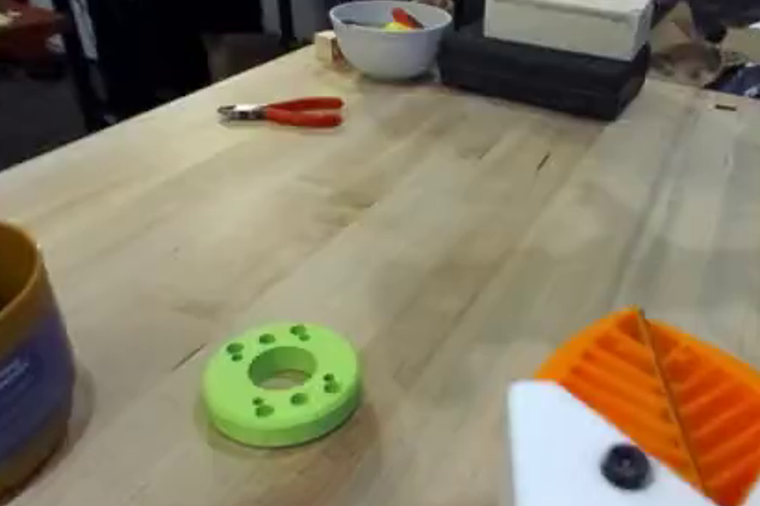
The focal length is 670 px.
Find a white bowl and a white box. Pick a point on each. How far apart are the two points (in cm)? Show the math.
White bowl: pixel (393, 56), depth ≈ 81.6 cm
White box: pixel (566, 15), depth ≈ 78.1 cm
Difference in the image plane ≈ 20.6 cm
Depth difference = 81.6 - 78.1 = 3.5 cm
Straight-line distance = √(difference in the image plane² + depth difference²) = √(20.6² + 3.5²) = 20.9 cm
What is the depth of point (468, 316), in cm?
47.1
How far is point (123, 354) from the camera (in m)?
0.42
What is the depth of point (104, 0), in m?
2.50
